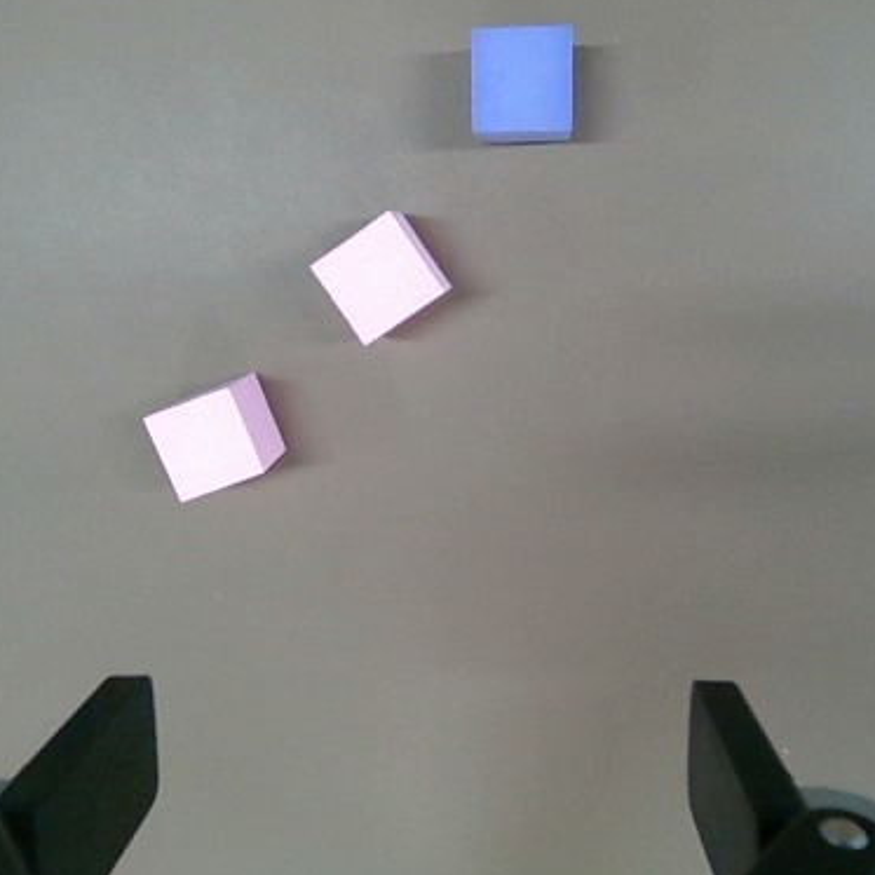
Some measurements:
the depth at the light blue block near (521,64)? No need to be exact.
53 centimeters
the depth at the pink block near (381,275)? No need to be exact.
56 centimeters
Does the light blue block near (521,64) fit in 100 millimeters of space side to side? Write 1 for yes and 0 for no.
1
